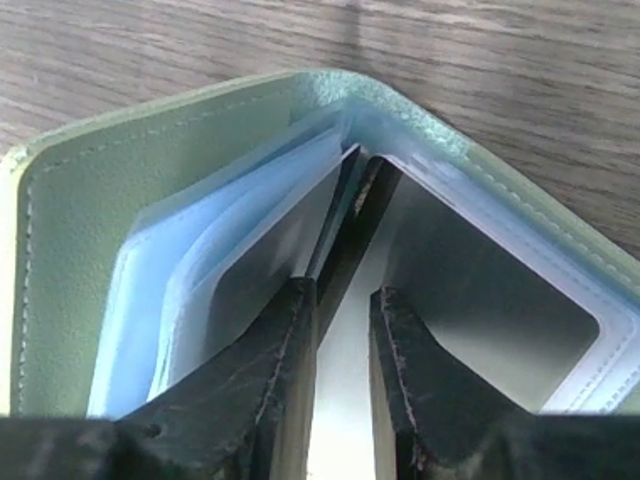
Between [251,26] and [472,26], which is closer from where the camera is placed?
[472,26]

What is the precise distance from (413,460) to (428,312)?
91 mm

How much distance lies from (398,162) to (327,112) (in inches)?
0.69

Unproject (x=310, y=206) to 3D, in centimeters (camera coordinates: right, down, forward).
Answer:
(-0.2, -0.7, 14.6)

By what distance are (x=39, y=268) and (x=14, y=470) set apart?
7.1 cm

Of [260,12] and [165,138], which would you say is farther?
[260,12]

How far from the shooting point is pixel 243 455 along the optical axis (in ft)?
0.22

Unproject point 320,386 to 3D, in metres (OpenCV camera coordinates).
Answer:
(0.000, 0.037, 0.188)

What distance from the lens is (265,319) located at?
0.12 m

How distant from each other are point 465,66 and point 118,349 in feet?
0.26

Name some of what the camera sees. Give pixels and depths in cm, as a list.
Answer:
- pale blue sleeves (192, 260): 12.1 cm

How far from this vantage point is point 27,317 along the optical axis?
4.05 inches

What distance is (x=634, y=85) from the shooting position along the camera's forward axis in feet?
0.38

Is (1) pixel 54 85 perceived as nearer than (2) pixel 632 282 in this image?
No

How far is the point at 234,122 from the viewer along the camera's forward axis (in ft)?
0.40

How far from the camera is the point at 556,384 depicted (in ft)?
0.47

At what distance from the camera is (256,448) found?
75 millimetres

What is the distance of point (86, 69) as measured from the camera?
20.0cm
